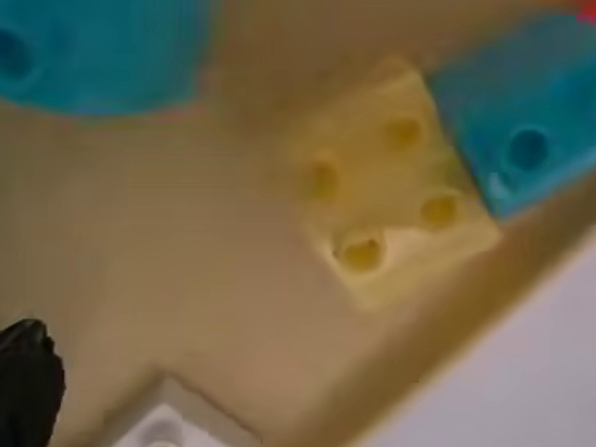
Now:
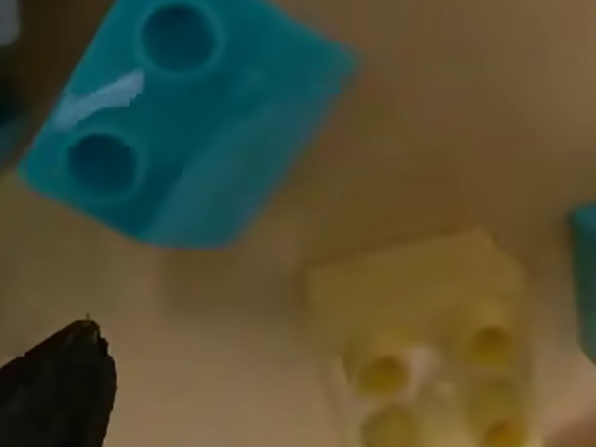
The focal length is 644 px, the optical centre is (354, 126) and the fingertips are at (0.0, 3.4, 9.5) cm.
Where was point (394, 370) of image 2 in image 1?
[327, 175]
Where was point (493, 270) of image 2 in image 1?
[393, 74]
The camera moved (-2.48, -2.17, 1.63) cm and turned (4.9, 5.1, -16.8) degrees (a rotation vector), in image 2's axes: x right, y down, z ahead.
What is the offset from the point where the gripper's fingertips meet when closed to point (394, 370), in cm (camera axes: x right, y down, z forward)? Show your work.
In image 1: (327, 175)
Lens distortion: small
Corrected for the turn = (327, 175) rotated by (-4.9, -5.1, 16.8) degrees = (248, 212)
Shift in y = 212 − 370 = -158 px
Pixels from centre = 212 − 126 = 86 px
Depth = (focal length × move down − pixels from centre × move ahead) / shift = (644 × (-2.17) − 86 × 1.63) / (-158) = (-1397.48 − 140.18) / (-158) = -1537.66 / (-158) = 9.7 cm
Right of the camera = (x − centre x) × depth / focal length = (394 − 354) × 9.7 / 644 = 0.6 cm
Down from the camera = (y − centre y) × depth / focal length = (370 − 126) × 9.7 / 644 = 3.7 cm
From the fingertips = (right, down, depth) − fingertips = (0.6, 3.7, 9.7) − (0.0, 3.4, 9.5) = (0.6, 0.3, 0.2) cm
Between the fingers? yes
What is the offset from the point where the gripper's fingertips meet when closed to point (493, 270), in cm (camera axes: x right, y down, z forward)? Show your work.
In image 1: (393, 74)
Lens distortion: small
Corrected for the turn = (393, 74) rotated by (-4.9, -5.1, 16.8) degrees = (342, 134)
Shift in x = 342 − 493 = -151 px
Pixels from centre = 342 − 354 = -12 px
Depth = (focal length × move right − pixels from centre × move ahead) / shift = (644 × (-2.48) − (-12) × 1.63) / (-151) = (-1597.12 − (-19.56)) / (-151) = -1577.56 / (-151) = 10.4 cm
Right of the camera = (x − centre x) × depth / focal length = (493 − 354) × 10.4 / 644 = 2.2 cm
Down from the camera = (y − centre y) × depth / focal length = (270 − 126) × 10.4 / 644 = 2.3 cm
From the fingertips = (right, down, depth) − fingertips = (2.2, 2.3, 10.4) − (0.0, 3.4, 9.5) = (2.2, -1.1, 0.9) cm
Between the fingers? maybe
